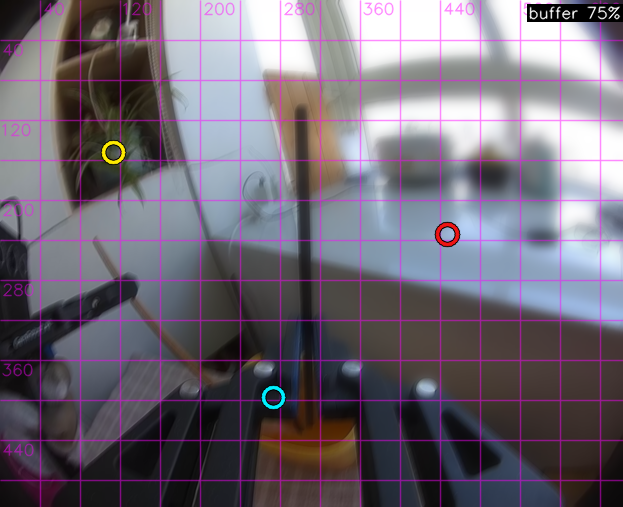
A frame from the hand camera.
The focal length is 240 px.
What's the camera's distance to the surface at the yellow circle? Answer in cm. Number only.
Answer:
26.2
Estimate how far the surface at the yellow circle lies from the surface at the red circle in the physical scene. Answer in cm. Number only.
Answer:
54.9
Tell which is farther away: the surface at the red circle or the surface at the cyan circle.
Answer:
surface at the red circle
